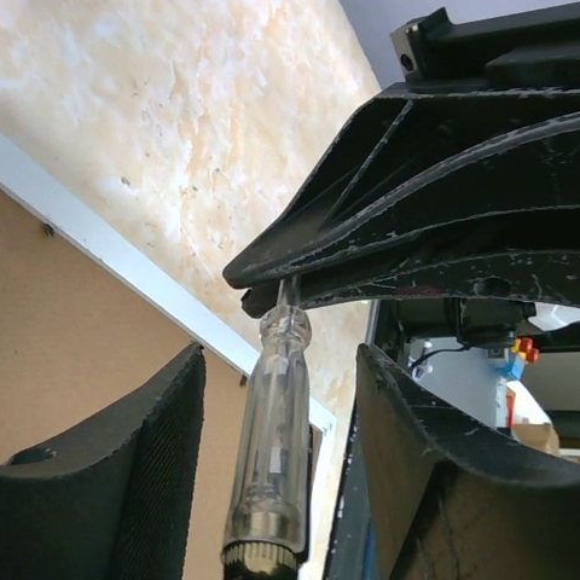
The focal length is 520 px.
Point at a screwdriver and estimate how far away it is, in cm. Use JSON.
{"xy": [265, 526], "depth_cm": 9.7}
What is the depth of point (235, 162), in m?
0.372
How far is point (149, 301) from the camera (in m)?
0.262
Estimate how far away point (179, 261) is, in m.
0.316
